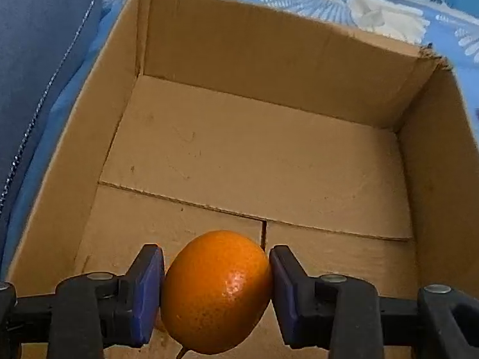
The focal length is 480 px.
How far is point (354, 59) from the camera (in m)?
0.406
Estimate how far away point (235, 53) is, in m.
0.420
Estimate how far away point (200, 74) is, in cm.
44.2
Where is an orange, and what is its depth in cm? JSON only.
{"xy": [216, 292], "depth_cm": 12.7}
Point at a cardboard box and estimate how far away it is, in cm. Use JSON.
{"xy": [329, 141], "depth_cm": 43.8}
